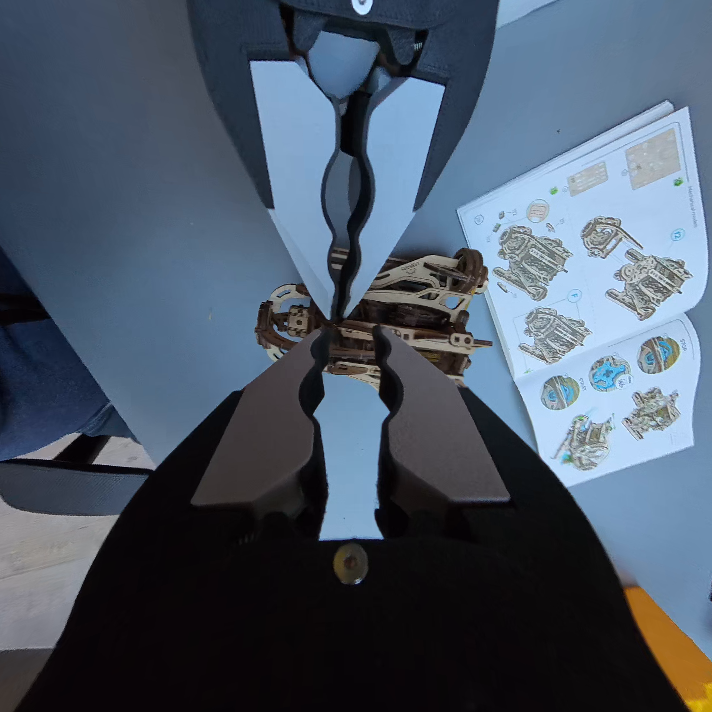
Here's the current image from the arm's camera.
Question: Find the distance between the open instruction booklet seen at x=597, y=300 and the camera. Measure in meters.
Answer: Around 0.236m.

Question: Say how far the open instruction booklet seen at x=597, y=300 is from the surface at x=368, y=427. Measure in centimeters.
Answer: Around 21.8cm.

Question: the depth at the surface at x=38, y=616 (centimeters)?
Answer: 158.7cm from the camera.

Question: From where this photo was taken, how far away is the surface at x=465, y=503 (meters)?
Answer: I'd say 0.063m.

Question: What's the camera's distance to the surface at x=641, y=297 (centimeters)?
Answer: Somewhere near 23.4cm.

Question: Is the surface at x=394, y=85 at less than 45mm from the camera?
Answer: no

